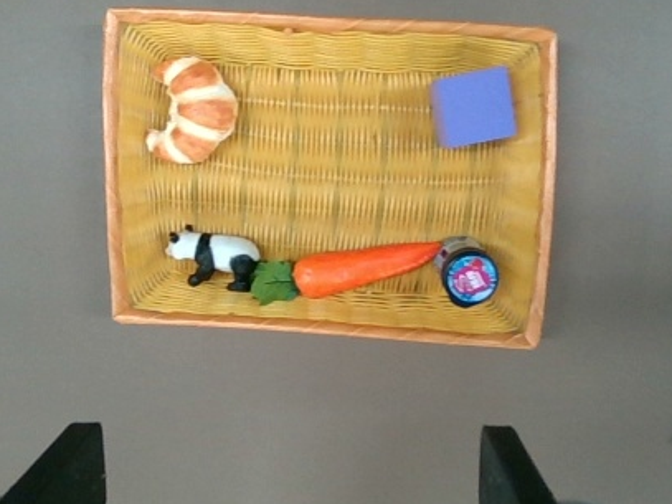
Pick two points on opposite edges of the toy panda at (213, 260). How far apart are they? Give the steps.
Real size ≈ 8.7 cm
Endpoints: (165, 249), (252, 269)
Size in the image = √((252 - 165)² + (269 - 249)²) = 89 px
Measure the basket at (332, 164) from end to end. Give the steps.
Real size ≈ 39.8 cm
Endpoints: (106, 167), (551, 188)
Size in the image = √((551 - 106)² + (188 - 167)²) = 445 px
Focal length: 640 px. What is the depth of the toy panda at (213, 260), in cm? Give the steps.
Depth = focal length · real size / size in the image = 640 · 8.7 / 89 = 62.6 cm
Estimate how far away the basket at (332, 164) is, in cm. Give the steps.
Depth = focal length · real size / size in the image = 640 · 39.8 / 445 = 57.2 cm
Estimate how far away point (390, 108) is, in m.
0.62
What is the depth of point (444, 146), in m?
0.57
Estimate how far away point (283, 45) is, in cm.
58.5
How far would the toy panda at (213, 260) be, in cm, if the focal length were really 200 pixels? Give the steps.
Depth = focal length · real size / size in the image = 200 · 8.7 / 89 = 19.6 cm
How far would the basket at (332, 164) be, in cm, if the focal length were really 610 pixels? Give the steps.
Depth = focal length · real size / size in the image = 610 · 39.8 / 445 = 54.6 cm
